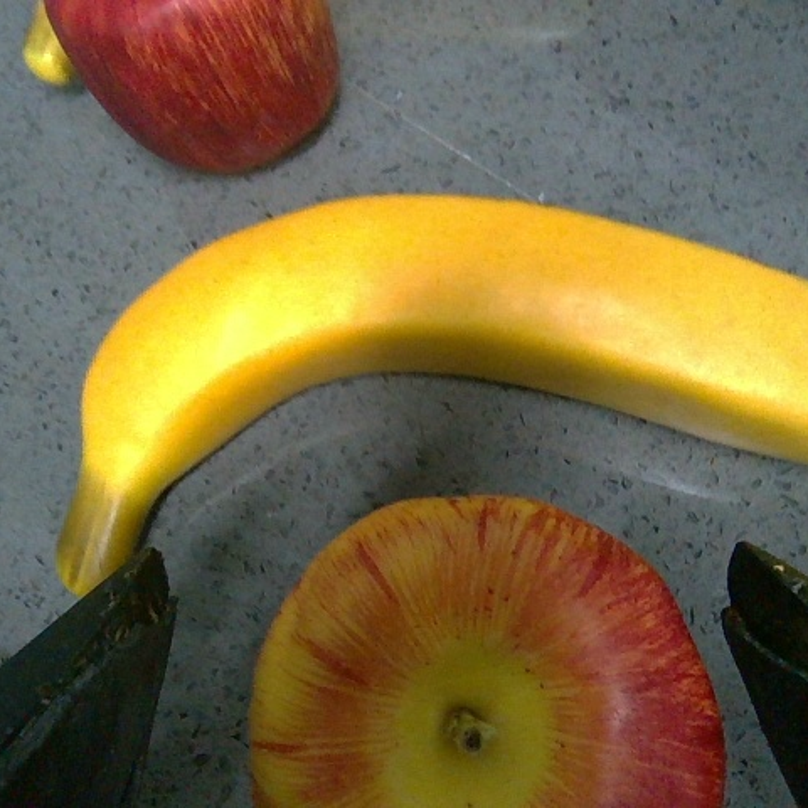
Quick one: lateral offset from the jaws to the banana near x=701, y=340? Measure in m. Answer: 0.057m right
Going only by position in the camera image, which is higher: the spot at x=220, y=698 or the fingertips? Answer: the fingertips
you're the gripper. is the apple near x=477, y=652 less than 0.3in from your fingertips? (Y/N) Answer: N
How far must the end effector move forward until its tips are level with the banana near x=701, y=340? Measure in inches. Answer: 1.8in
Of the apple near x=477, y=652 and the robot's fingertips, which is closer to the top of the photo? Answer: the robot's fingertips
